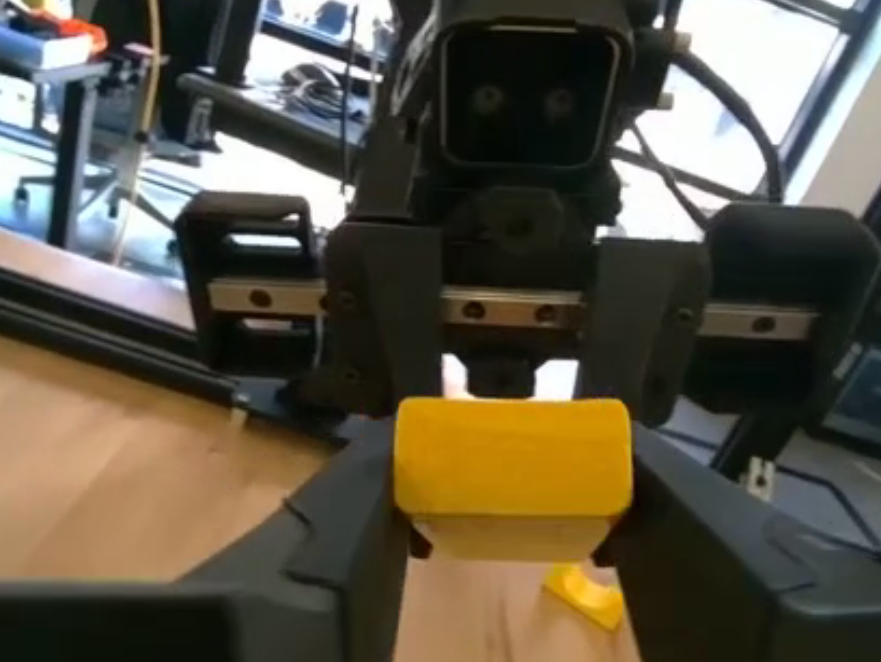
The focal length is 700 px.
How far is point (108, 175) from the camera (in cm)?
252.9
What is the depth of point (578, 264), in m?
0.206
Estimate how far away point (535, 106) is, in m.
0.182
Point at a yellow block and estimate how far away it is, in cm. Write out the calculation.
Pixel: (511, 466)
Edge pixels: (395, 480), (630, 480)
Size in pixels = 630 − 395 = 235 px
Real size ≈ 2.9 cm
Distance from the camera = focal length × real size ÷ size in pixels = 700 × 2.9 ÷ 235 = 8.6 cm
